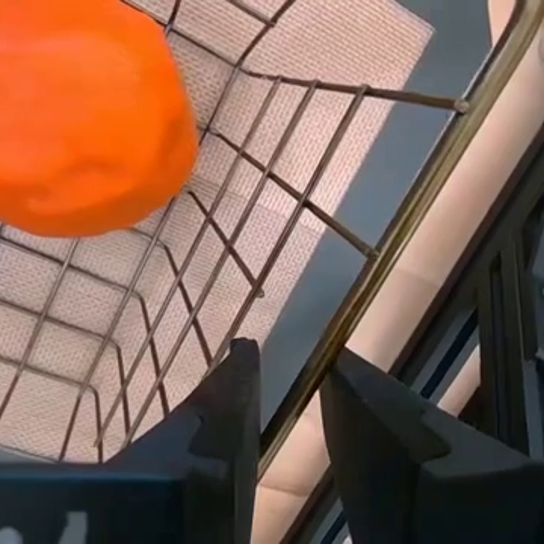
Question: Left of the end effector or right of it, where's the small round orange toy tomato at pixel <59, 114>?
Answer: Left, no doubt.

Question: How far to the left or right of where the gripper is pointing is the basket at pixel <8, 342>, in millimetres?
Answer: Maybe 115 millimetres to the left.

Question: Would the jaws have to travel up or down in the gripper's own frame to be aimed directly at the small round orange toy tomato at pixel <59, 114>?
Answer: It's up.

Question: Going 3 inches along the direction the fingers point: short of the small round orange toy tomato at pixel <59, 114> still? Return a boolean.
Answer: False

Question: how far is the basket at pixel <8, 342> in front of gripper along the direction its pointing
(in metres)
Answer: Something like 0.091 metres.

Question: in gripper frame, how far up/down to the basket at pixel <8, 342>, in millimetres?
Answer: Move 45 millimetres down.

